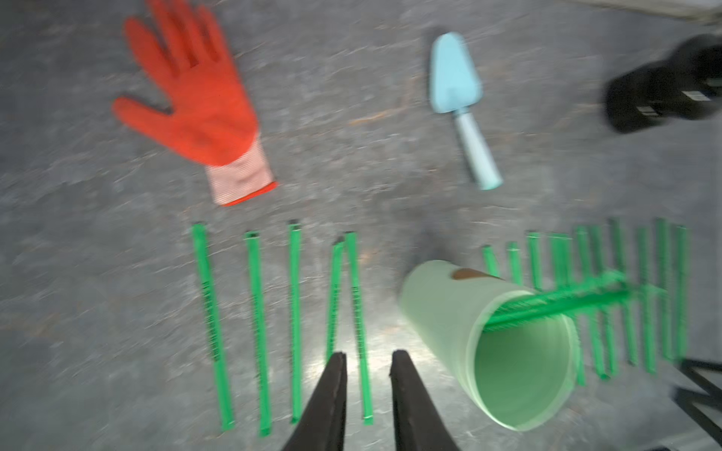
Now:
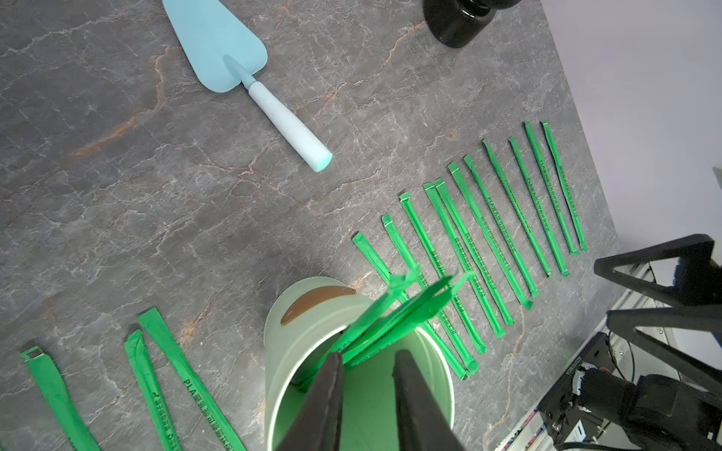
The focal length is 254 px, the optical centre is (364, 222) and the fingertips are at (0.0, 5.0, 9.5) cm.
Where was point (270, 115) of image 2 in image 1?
[466, 138]
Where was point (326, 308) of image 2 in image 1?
[492, 281]
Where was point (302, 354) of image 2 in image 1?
[488, 301]
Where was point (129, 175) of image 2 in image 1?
[372, 145]
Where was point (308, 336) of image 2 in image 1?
[491, 291]
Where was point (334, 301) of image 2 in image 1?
[500, 279]
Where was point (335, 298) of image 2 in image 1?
[499, 279]
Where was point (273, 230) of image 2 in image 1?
[435, 217]
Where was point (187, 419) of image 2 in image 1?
[344, 312]
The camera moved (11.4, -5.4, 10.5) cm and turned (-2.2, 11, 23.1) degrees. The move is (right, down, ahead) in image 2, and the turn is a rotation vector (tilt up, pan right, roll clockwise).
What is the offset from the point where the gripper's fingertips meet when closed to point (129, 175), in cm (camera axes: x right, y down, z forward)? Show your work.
Same point in image 1: (372, 145)
Lens distortion: small
Without the rotation = (372, 145) rotated by (2.2, -11, -23.1) degrees = (290, 146)
Parallax in x = 290 − 129 = 161 px
Pixels from centre = 290 − 364 = -74 px
Depth = (focal length × move right − pixels from centre × move ahead) / parallax = (254 × 11.4 − (-74) × 10.5) / 161 = (2895.6 − (-777)) / 161 = 3672.6 / 161 = 22.8 cm
Right of the camera ≈ -21.1 cm
Down from the camera ≈ -4.0 cm
Offset = (right, down, depth) − fingertips = (-21.1, -4.0, 22.8) − (0.0, 5.0, 9.5) = (-21.1, -9.0, 13.3) cm
Is that point where the fingertips would close? no
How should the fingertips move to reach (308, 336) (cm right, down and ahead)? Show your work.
Same point in image 1: (491, 291)
Lens distortion: small
Without the rotation = (491, 291) rotated by (2.2, -11, -23.1) degrees = (448, 235)
Parallax in x = 448 − 308 = 140 px
Pixels from centre = 448 − 364 = 84 px
Depth = (focal length × move right − pixels from centre × move ahead) / parallax = (254 × 11.4 − 84 × 10.5) / 140 = (2895.6 − 882) / 140 = 2013.6 / 140 = 14.4 cm
Right of the camera ≈ -3.2 cm
Down from the camera ≈ 6.1 cm
Offset = (right, down, depth) − fingertips = (-3.2, 6.1, 14.4) − (0.0, 5.0, 9.5) = (-3.2, 1.1, 4.9) cm
Is that point where the fingertips would close? no
